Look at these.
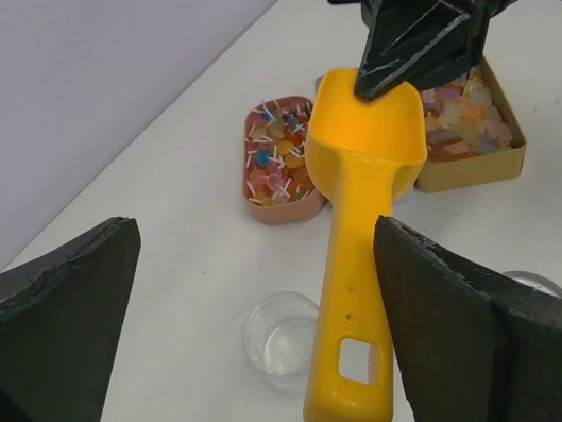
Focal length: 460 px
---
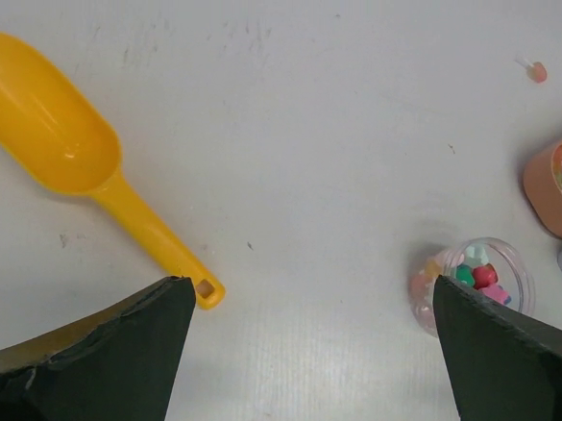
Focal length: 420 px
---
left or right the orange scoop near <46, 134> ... left
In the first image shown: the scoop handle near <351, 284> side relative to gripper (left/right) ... right
